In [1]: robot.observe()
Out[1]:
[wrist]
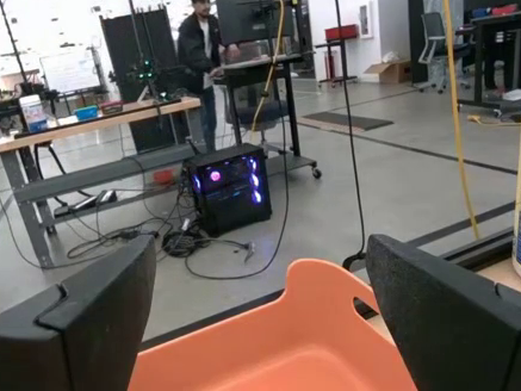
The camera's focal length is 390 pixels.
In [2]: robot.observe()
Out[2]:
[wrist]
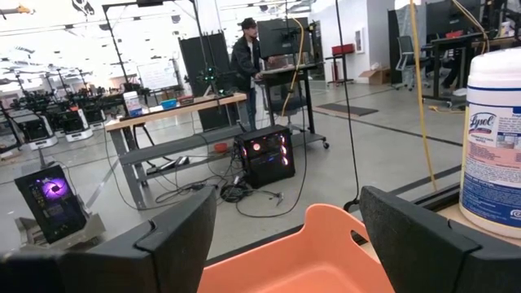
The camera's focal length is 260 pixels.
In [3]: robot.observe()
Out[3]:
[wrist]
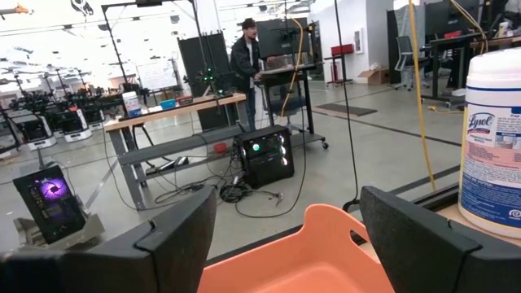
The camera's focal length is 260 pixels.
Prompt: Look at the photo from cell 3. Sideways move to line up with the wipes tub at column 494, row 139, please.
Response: Best guess: 217 mm right.

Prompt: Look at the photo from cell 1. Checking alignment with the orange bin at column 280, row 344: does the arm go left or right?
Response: Right, no doubt.

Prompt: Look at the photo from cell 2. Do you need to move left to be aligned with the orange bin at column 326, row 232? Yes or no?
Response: No.

